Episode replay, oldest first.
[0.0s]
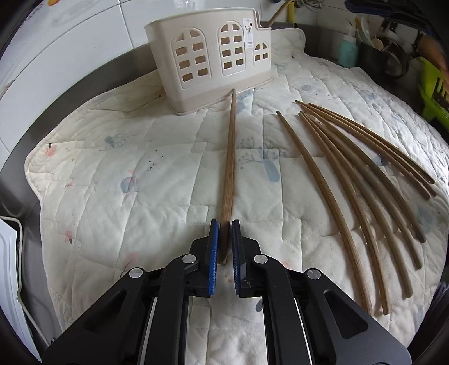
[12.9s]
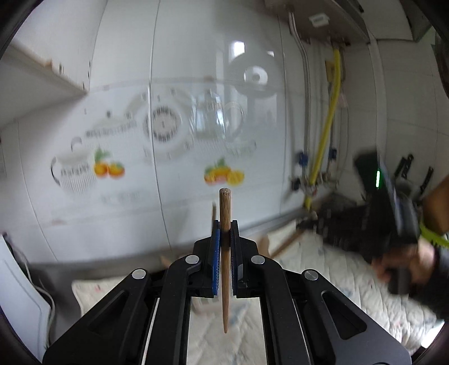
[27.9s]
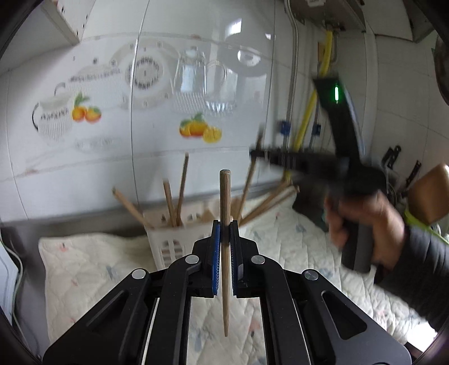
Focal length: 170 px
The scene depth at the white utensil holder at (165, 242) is 0.25 m.
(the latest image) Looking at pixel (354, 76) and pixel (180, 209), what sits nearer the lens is pixel (180, 209).
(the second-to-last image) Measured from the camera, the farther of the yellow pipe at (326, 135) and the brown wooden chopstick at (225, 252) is the yellow pipe.
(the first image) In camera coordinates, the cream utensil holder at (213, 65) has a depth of 0.19 m.
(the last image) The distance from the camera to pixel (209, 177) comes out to 0.42 m.
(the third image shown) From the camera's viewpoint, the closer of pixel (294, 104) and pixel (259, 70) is pixel (259, 70).
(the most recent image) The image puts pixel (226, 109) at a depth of 0.37 m.
